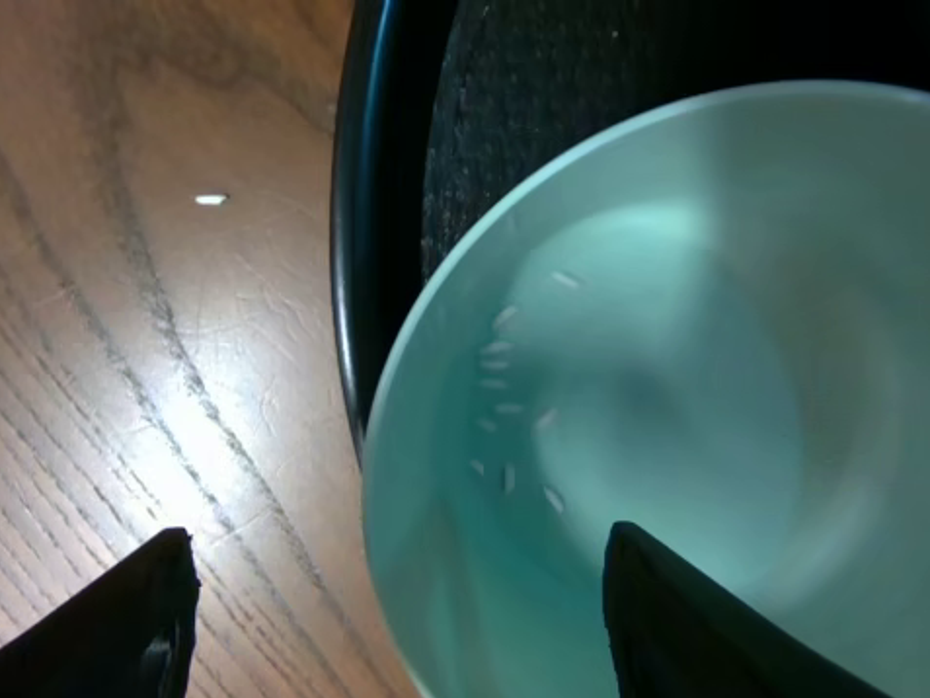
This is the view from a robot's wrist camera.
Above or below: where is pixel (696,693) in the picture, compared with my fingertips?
below
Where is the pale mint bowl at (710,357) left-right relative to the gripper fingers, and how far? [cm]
6.7 cm right
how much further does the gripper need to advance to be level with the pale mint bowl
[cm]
about 5.1 cm
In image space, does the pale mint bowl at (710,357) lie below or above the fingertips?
above
